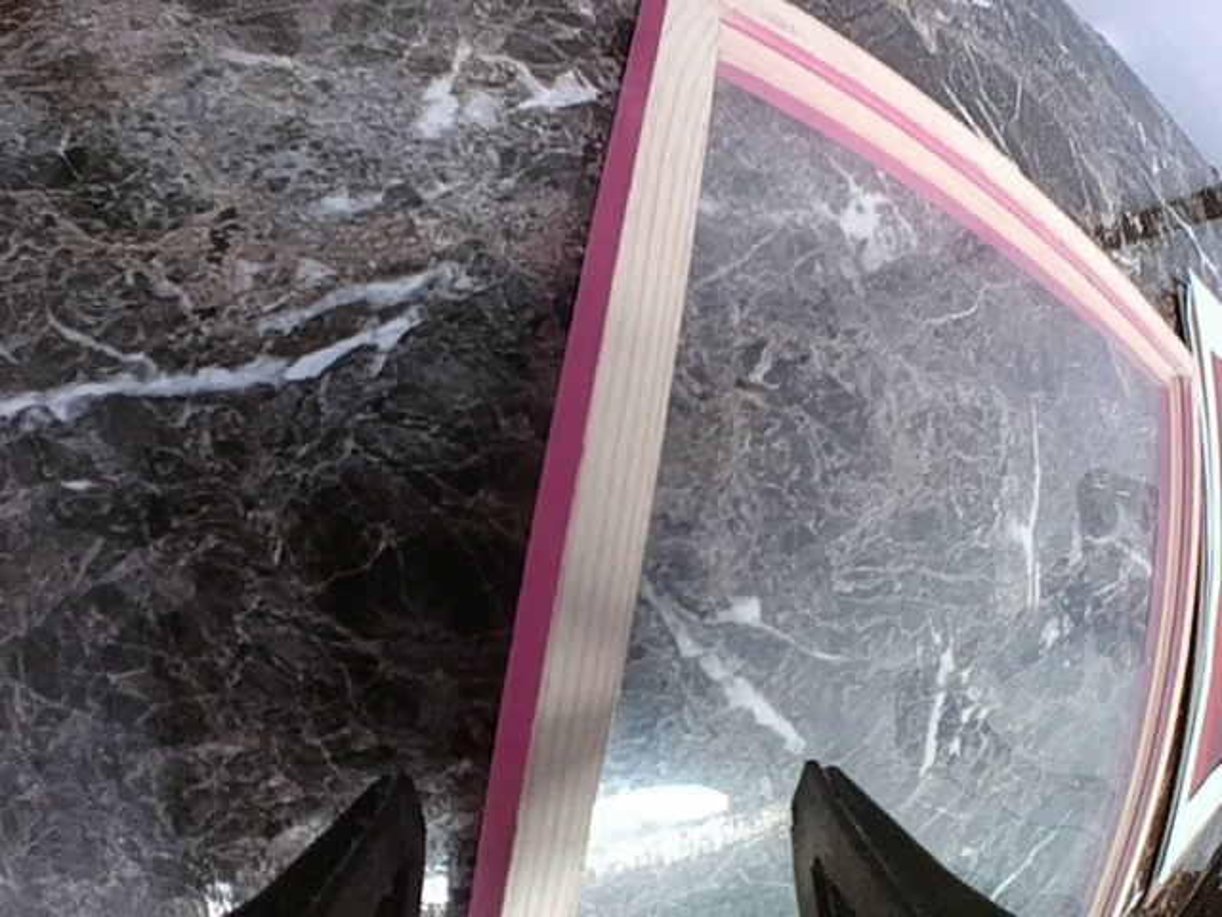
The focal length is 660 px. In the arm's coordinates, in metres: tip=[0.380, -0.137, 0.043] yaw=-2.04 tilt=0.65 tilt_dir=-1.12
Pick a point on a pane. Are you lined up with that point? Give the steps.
Pane: pixel (902, 553)
Spot straight below the gripper: (553, 757)
Gap right in the image ≈ 0.100 m
Gap up in the image ≈ 0.034 m
Image right, in the arm's axes = (cos(yaw), sin(yaw)) = (cos(-2.04), sin(-2.04)) = (-0.452, -0.892)
Image up, in the arm's axes = (-sin(yaw), cos(yaw)) = (0.892, -0.452)
Move = gap right × image right + gap up × image up = 0.100 × (-0.452, -0.892) + 0.034 × (0.892, -0.452) = (-0.015, -0.105) m
New position = tip + move = (0.380, -0.137) + (-0.015, -0.105) = (0.365, -0.242) m
Length of the move = √((-0.015)² + (-0.105)²) = 0.106 m
Lined up (within 0.02 m)? 0.106 ≥ 0.02, so no
